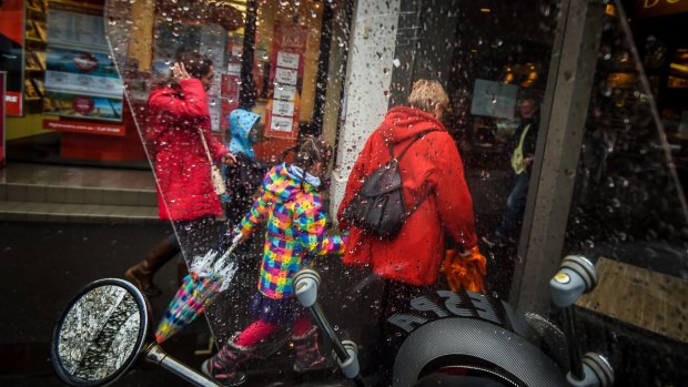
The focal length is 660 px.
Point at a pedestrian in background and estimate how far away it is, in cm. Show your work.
Location: (181, 163)
Endpoints: (159, 294), (192, 52)
Apparent size = √((192 - 159)² + (294 - 52)²) = 244 px
Real size ≈ 127.0 cm
Distance from the camera = focal length × real size / apparent size = 660 × 127.0 / 244 = 343.5 cm
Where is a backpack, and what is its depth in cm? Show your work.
Location: (382, 199)
Endpoints: (367, 233), (421, 132)
Apparent size = √((421 - 367)² + (233 - 132)²) = 115 px
Real size ≈ 46.8 cm
Distance from the camera = focal length × real size / apparent size = 660 × 46.8 / 115 = 268.6 cm
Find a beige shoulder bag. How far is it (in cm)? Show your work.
Location: (213, 170)
Endpoints: (199, 129), (222, 194)
Apparent size = √((222 - 199)² + (194 - 129)²) = 69 px
Real size ≈ 35.7 cm
Distance from the camera = focal length × real size / apparent size = 660 × 35.7 / 69 = 341.5 cm
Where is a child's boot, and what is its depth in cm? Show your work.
Location: (309, 352)
Endpoints: (306, 332), (310, 369)
Apparent size = √((310 - 306)² + (369 - 332)²) = 37 px
Real size ≈ 18.4 cm
Distance from the camera = focal length × real size / apparent size = 660 × 18.4 / 37 = 328.2 cm
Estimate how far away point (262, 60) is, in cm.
302.7
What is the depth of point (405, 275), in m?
2.810
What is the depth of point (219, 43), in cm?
311.9
